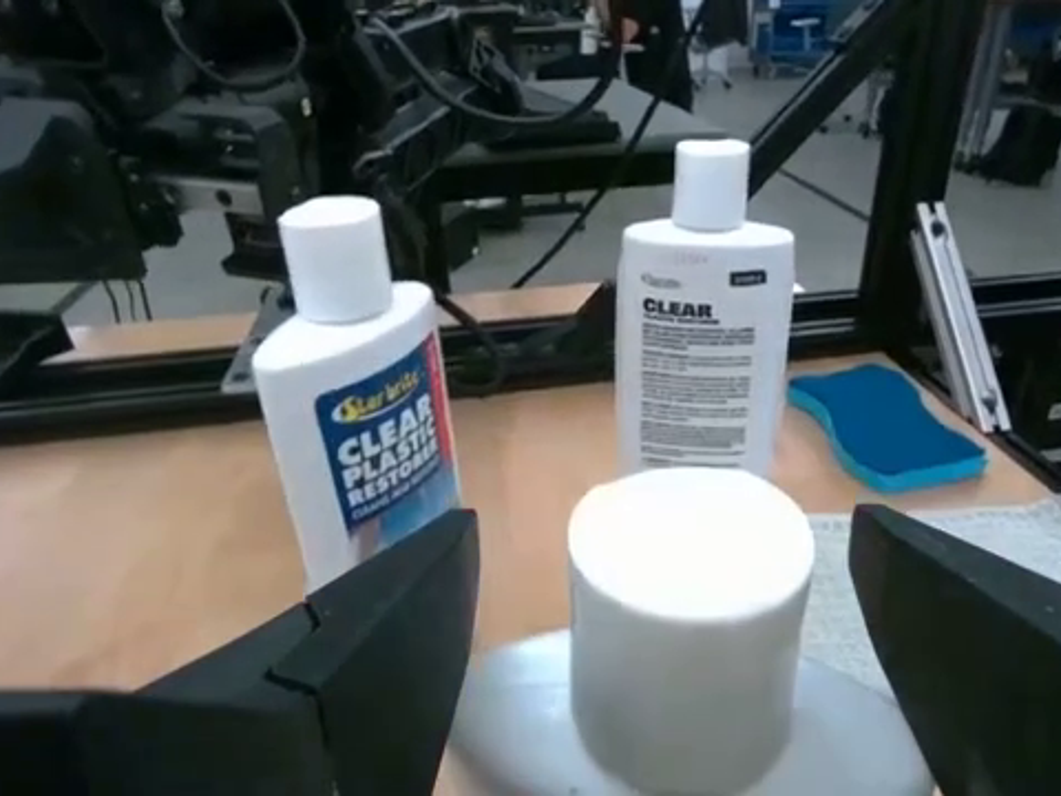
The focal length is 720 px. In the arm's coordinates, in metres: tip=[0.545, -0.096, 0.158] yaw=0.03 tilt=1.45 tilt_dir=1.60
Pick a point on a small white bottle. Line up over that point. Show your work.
Small white bottle: pixel (706, 262)
Where the gripper would land: below the picture
Gap right in the picture ≈ 0.031 m
Gap up in the picture ≈ 0.168 m
Picture right, in the arm's axes = (cos(yaw), sin(yaw)) = (cos(0.03), sin(0.03)) = (1.000, 0.030)
Picture up, in the arm's axes = (-sin(yaw), cos(yaw)) = (-0.030, 1.000)
Move = gap right * picture right + gap up * picture up = 0.031 * (1.000, 0.030) + 0.168 * (-0.030, 1.000) = (0.026, 0.169) m
New position = tip + move = (0.545, -0.096) + (0.026, 0.169) = (0.571, 0.073) m
Distance to move = sqrt(0.026^2 + 0.169^2) = 0.171 m
Lined up before the move (within 0.02 m)? 0.171 >= 0.02, so no
